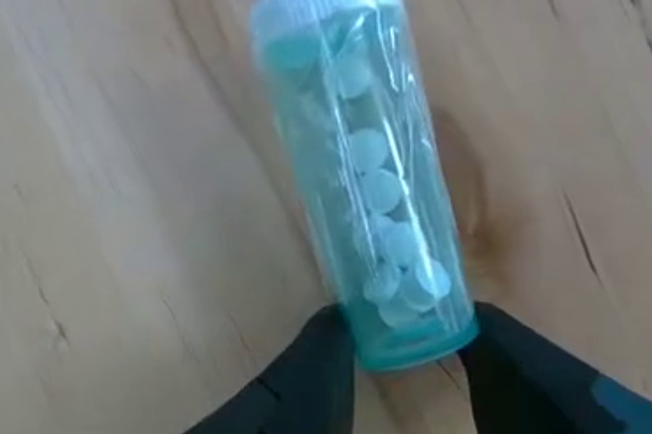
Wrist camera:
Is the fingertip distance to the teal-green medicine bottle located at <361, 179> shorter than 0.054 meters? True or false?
true
